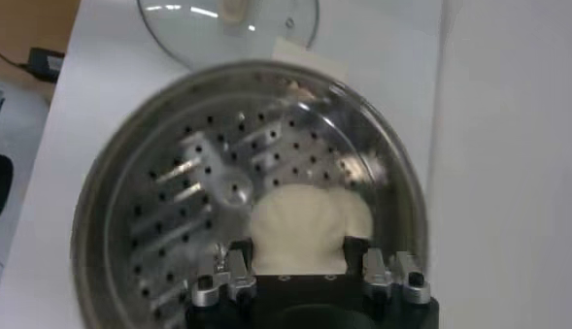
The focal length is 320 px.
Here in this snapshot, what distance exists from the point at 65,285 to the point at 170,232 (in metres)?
0.211

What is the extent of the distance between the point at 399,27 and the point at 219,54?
33.7cm

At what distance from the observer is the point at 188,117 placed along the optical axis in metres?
0.321

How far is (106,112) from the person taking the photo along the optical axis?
0.437 meters

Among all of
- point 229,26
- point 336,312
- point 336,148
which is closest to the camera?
point 336,312

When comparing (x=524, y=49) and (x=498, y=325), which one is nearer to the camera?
(x=524, y=49)

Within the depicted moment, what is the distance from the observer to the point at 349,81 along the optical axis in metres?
0.547

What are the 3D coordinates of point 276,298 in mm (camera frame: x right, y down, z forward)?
(-5, 63, 149)

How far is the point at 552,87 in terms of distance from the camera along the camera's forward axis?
0.504 meters

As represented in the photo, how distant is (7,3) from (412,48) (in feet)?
4.242

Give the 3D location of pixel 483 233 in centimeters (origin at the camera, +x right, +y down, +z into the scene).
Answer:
(34.8, 12.1, 55.8)

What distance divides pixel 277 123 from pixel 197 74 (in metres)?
0.108

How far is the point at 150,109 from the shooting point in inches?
9.74

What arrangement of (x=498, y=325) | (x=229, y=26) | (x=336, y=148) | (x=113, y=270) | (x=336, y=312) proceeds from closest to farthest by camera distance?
(x=336, y=312)
(x=113, y=270)
(x=336, y=148)
(x=229, y=26)
(x=498, y=325)

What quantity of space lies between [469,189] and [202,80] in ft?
1.588

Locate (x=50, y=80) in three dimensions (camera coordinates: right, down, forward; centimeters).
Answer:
(-78.2, -28.1, 105.7)

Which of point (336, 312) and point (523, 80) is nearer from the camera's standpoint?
point (336, 312)

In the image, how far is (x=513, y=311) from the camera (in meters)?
0.572

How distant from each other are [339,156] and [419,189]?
91mm

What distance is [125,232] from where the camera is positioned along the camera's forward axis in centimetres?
29.3

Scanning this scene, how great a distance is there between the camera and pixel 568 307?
1.763 feet

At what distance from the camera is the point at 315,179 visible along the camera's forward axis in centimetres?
35.1
